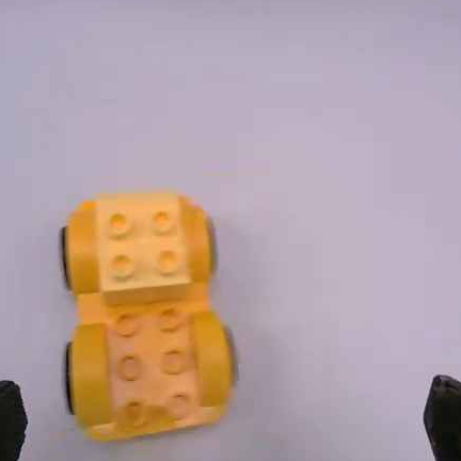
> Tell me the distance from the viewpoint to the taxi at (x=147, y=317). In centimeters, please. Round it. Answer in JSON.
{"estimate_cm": 15}
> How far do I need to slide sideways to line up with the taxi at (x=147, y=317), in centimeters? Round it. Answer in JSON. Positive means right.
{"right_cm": -3}
